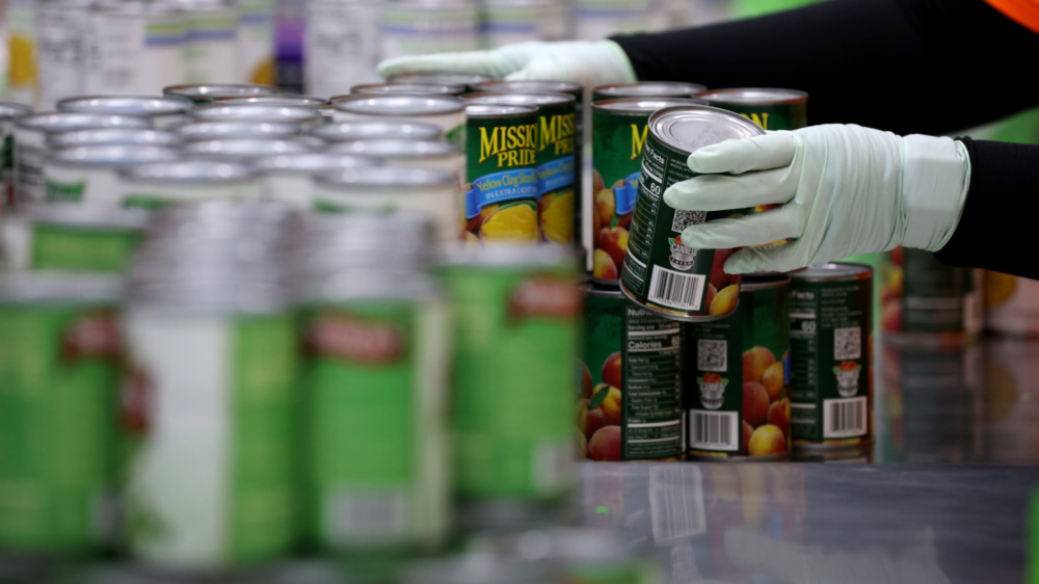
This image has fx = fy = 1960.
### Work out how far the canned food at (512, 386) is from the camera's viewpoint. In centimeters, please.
84

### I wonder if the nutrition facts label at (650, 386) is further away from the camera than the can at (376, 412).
Yes

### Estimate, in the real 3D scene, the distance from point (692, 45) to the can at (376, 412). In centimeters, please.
95

